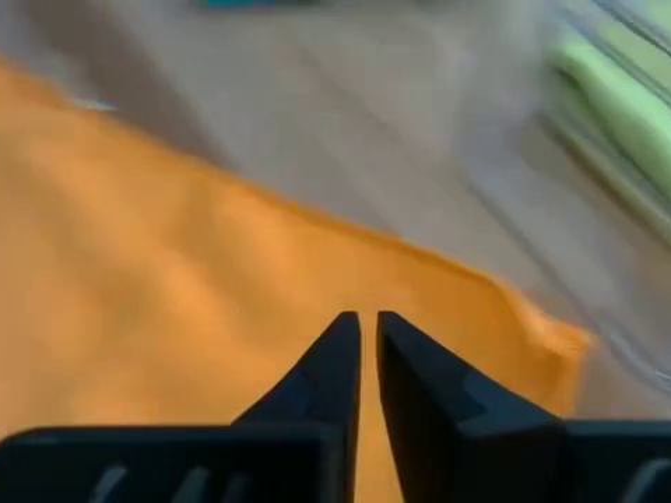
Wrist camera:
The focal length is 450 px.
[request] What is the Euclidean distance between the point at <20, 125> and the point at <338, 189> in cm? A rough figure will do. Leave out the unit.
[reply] 16
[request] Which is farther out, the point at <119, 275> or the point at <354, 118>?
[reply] point at <354, 118>
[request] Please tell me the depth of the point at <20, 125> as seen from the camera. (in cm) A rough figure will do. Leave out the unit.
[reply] 22
